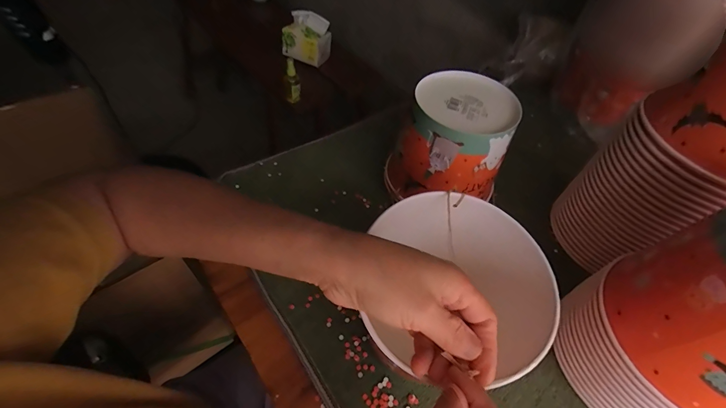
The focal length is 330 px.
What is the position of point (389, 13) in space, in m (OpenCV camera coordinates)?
(0.101, -0.721, 1.234)

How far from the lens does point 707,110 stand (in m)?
0.287

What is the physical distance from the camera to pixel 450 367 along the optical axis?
0.216m

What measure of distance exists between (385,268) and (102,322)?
1.478ft

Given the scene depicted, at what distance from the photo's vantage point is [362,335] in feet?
1.196

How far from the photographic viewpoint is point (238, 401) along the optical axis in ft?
1.445

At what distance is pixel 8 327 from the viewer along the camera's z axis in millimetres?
182

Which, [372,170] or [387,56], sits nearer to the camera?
[372,170]

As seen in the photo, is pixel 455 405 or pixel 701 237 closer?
pixel 455 405

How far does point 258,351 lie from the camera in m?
0.354

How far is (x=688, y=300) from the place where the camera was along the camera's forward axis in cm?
24.2

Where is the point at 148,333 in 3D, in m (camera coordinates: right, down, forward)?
(-0.333, 0.201, 0.507)

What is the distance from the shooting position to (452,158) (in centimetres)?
38.9

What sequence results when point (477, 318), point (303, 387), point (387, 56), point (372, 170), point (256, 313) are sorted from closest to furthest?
point (477, 318)
point (303, 387)
point (256, 313)
point (372, 170)
point (387, 56)

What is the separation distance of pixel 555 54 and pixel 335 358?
670 mm

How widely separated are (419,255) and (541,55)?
2.006 feet

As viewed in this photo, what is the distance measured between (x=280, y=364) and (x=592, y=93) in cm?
64.2

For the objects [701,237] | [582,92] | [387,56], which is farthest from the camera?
[387,56]

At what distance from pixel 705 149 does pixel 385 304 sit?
33.0 cm

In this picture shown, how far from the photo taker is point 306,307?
1.242 ft

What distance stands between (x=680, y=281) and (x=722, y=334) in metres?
0.040

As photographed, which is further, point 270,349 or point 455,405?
point 270,349

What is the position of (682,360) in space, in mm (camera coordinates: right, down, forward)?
(242, 119, 248)
